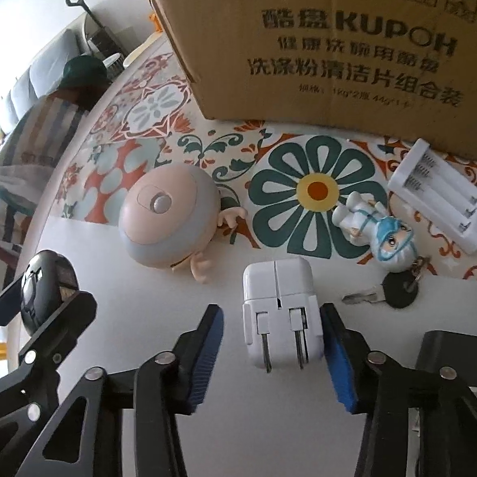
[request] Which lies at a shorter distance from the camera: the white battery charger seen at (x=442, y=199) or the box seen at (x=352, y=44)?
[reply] the box
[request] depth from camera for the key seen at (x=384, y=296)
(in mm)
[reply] about 126 millimetres
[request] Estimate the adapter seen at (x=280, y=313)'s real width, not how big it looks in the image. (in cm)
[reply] about 2.9 centimetres
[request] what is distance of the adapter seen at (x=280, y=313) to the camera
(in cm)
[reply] about 9.1 centimetres
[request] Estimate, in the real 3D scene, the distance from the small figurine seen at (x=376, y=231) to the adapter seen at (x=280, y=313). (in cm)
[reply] about 6.5 centimetres
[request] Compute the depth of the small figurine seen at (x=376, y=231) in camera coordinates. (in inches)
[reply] about 4.6 inches
